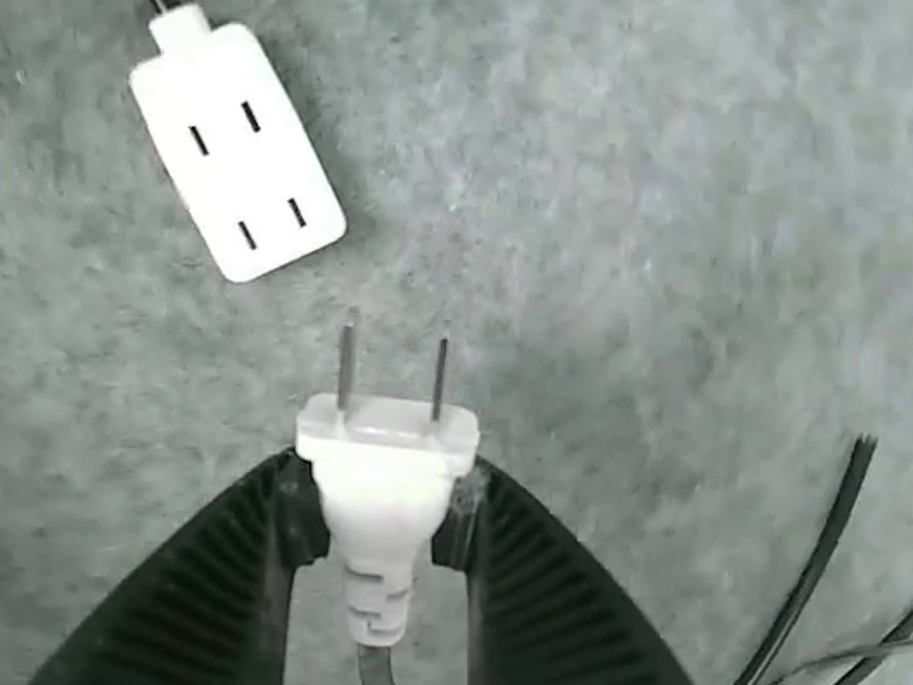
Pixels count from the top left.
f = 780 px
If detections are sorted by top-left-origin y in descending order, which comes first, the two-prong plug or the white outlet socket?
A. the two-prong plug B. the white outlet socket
A
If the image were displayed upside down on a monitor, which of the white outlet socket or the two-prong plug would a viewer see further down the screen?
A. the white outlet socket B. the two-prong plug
A
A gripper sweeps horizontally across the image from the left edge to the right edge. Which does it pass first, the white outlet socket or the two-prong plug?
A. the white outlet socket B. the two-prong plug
A
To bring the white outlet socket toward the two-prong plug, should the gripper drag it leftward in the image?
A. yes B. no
B
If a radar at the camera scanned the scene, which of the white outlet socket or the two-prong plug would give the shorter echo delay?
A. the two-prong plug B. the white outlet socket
A
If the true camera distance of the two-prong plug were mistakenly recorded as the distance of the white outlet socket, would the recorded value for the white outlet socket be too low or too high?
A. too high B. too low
B
